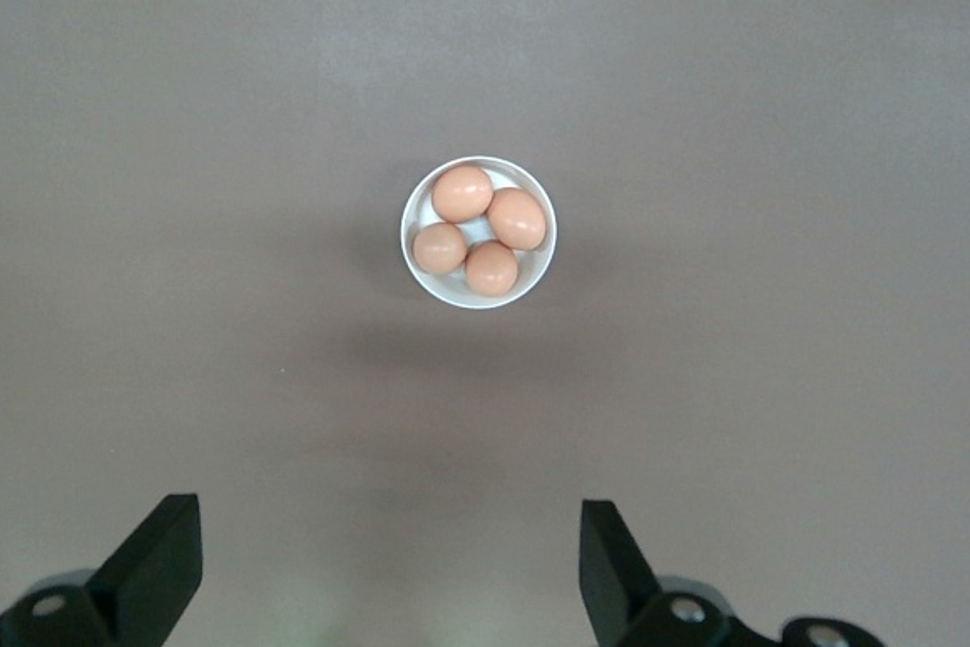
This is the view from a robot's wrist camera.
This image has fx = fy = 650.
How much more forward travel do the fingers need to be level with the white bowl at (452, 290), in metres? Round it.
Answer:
0.35 metres
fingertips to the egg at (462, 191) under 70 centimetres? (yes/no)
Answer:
yes
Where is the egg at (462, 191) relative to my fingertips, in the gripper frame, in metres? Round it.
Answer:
0.03 metres right, 0.09 metres up and 0.34 metres forward
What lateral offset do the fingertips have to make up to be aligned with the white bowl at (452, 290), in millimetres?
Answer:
25 millimetres right
